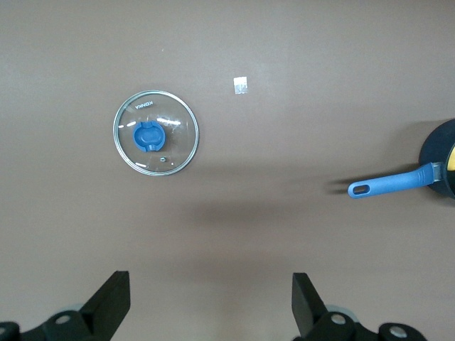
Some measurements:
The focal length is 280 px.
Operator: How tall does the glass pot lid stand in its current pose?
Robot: roughly 5.2 cm
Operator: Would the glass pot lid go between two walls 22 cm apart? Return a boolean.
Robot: true
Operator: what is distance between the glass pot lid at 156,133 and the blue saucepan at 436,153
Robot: roughly 51.1 cm
